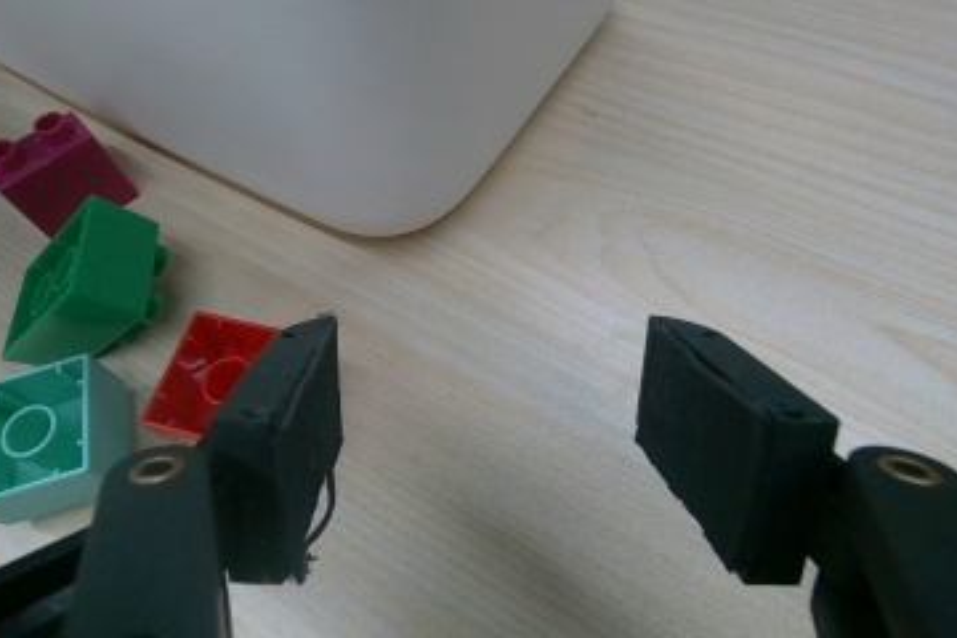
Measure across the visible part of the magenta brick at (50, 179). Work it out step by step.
True size ≈ 3.1 cm
Opposite edges: (16, 206), (98, 143)
Size in the image = √((98 − 16)² + (206 − 143)²) = 103 px
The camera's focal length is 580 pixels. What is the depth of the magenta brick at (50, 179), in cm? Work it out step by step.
Distance = focal length × true size ÷ size in the image = 580 × 3.1 ÷ 103 = 17.5 cm
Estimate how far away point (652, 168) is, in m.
0.194
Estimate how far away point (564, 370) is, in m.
0.161
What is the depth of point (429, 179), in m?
0.156
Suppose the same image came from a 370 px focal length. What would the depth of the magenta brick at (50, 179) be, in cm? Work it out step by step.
Distance = focal length × true size ÷ size in the image = 370 × 3.1 ÷ 103 = 11.1 cm
